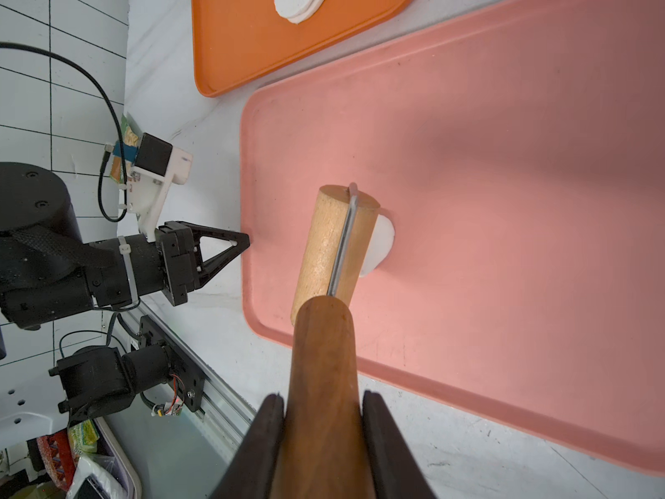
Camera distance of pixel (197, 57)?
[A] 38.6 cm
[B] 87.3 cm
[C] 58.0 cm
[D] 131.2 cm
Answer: [A]
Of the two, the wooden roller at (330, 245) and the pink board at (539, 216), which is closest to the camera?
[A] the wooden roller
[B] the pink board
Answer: [A]
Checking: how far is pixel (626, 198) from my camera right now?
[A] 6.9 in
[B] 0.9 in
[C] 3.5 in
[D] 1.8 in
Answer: [A]
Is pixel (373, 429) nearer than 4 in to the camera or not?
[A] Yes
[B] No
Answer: [A]
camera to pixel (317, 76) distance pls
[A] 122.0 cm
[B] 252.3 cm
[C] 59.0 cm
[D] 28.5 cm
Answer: [D]
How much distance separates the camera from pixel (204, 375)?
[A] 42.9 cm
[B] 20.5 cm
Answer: [A]
